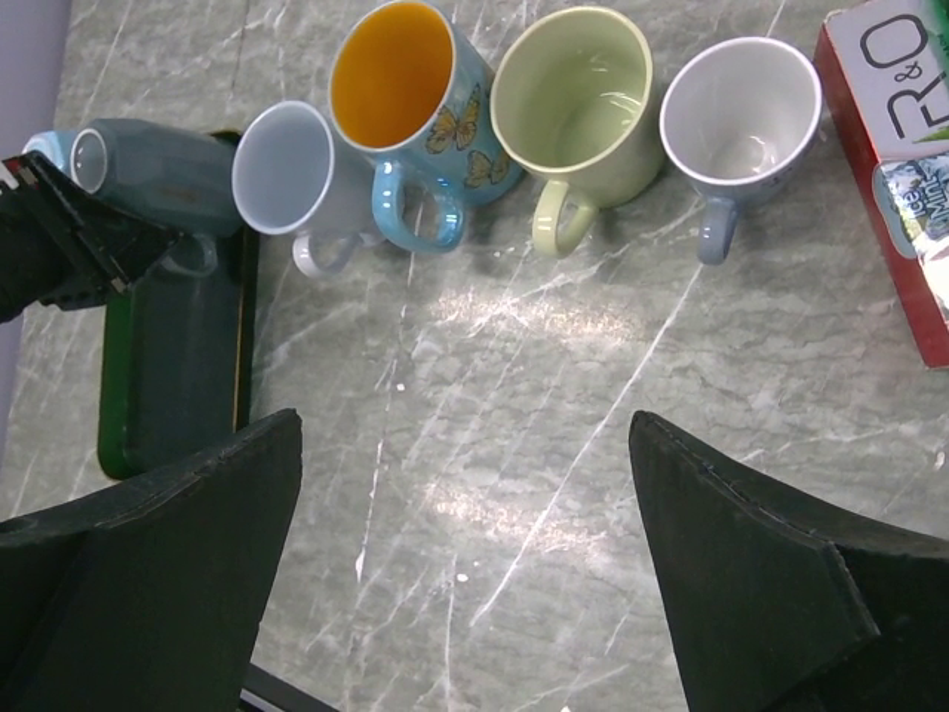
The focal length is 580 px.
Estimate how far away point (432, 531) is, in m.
0.416
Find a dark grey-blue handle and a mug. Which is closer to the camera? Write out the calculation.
Dark grey-blue handle: at (719, 218), depth: about 28.3 cm
Mug: at (574, 95), depth: about 35.9 cm
Compare the depths: 28.3 < 35.9
Answer: dark grey-blue handle
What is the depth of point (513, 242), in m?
0.401
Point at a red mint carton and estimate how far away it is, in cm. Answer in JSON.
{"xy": [881, 52], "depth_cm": 28.2}
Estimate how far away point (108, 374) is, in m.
0.563
